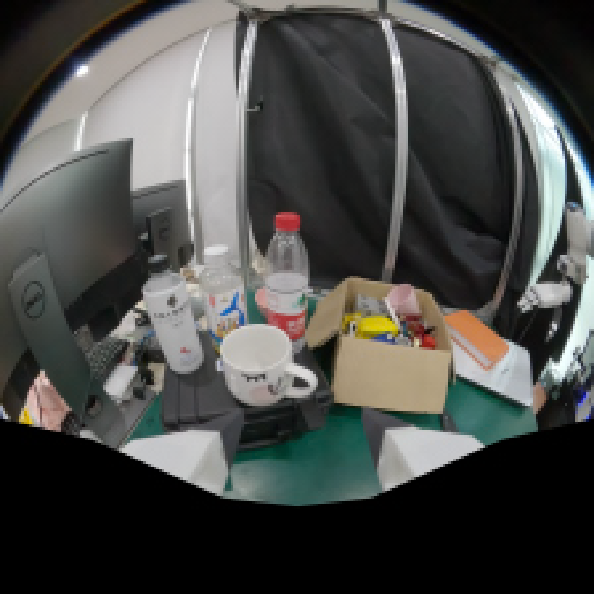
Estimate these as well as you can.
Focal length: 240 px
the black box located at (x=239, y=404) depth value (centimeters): 29.4
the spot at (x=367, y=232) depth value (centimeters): 70.2
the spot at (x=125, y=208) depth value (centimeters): 36.8
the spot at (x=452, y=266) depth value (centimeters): 63.4
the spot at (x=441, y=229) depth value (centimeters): 57.8
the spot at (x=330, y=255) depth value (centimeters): 77.7
